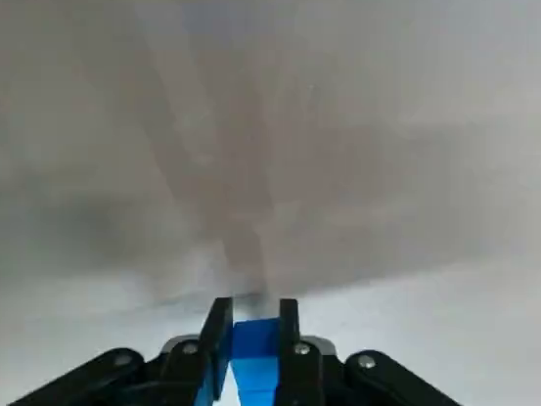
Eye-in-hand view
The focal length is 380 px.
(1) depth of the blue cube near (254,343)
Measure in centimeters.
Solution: 14.5 cm
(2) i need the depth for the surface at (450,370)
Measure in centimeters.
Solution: 20.2 cm
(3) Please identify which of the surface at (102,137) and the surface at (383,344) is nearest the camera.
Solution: the surface at (102,137)
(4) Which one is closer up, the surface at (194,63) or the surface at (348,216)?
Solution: the surface at (194,63)
